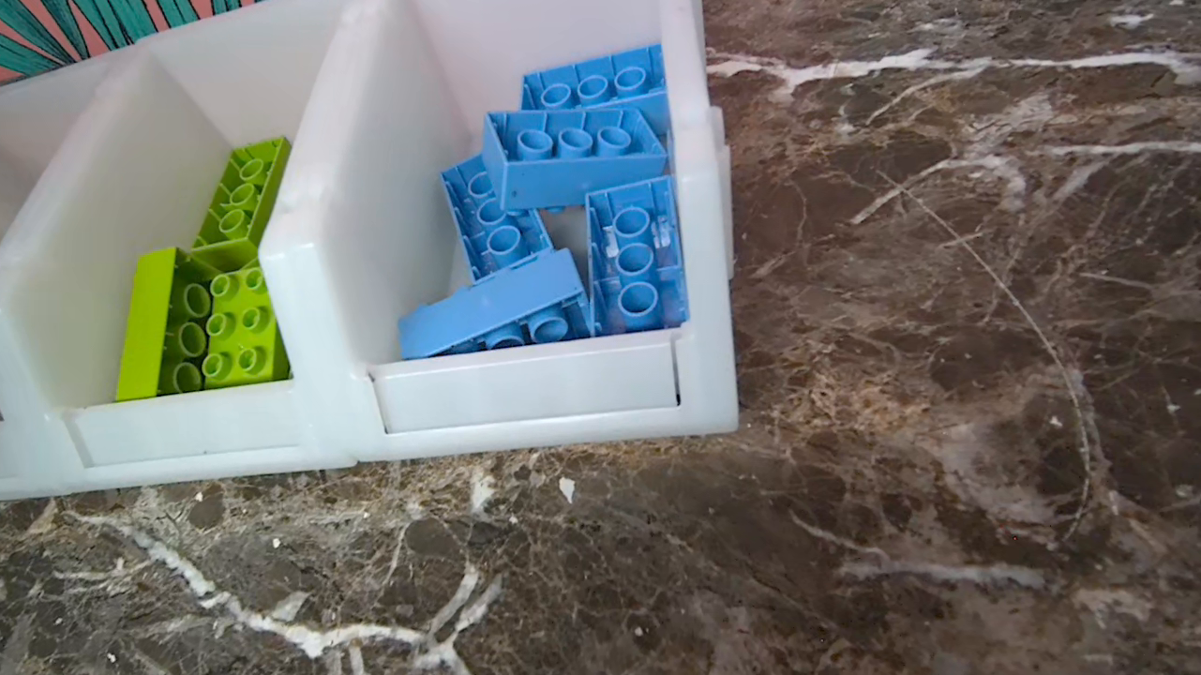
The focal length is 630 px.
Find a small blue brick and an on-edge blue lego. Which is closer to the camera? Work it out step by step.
Small blue brick: pixel (609, 81), depth ≈ 27.0 cm
On-edge blue lego: pixel (528, 304), depth ≈ 20.4 cm
Depths: 20.4 < 27.0
Answer: on-edge blue lego
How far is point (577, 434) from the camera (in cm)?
18.4
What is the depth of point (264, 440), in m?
0.208
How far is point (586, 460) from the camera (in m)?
0.211
